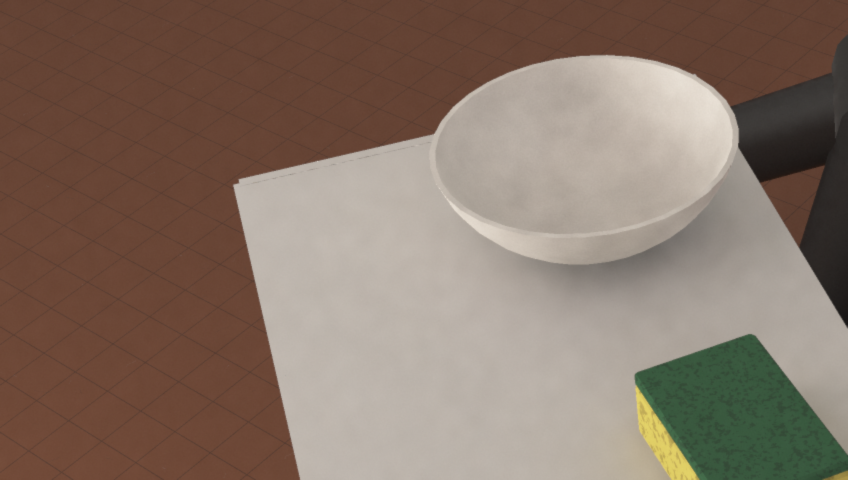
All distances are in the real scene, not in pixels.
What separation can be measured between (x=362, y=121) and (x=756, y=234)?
125.6cm

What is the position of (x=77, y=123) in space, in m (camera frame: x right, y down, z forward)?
(-0.403, -0.136, 2.280)

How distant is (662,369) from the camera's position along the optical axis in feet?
2.818

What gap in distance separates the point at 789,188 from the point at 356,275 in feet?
3.592

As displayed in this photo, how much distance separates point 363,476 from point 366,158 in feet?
0.804

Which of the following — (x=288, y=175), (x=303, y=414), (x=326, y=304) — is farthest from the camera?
(x=288, y=175)

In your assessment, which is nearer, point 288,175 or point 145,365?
point 288,175

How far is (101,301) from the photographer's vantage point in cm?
201.3

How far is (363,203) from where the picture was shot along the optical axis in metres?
1.043

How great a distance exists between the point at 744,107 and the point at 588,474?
2.433ft

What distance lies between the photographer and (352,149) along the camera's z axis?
2.166 m

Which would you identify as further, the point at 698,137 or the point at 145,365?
the point at 145,365

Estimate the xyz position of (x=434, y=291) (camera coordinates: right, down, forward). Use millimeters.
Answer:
(5, 26, 978)

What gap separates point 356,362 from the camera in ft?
3.095

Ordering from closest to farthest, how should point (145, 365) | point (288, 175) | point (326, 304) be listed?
point (326, 304)
point (288, 175)
point (145, 365)

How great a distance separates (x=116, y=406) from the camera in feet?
6.175

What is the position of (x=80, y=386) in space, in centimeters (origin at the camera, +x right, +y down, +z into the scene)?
(-33.5, 14.3, 191.2)

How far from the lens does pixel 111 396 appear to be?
6.216 ft

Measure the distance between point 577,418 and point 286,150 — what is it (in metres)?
1.319

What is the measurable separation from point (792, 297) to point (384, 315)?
0.198 metres

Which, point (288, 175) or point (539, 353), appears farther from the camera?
point (288, 175)

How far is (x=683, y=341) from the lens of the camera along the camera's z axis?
92.4cm

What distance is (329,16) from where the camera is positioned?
239.3 cm
